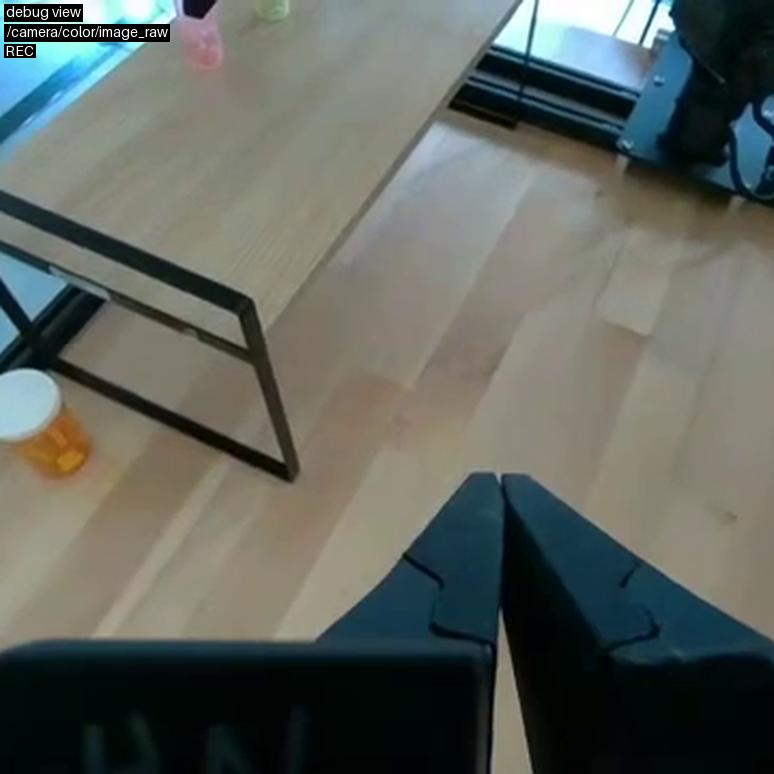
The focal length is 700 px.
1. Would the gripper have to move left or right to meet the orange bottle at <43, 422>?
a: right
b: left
b
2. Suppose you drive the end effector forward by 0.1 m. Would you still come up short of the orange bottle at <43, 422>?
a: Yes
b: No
a
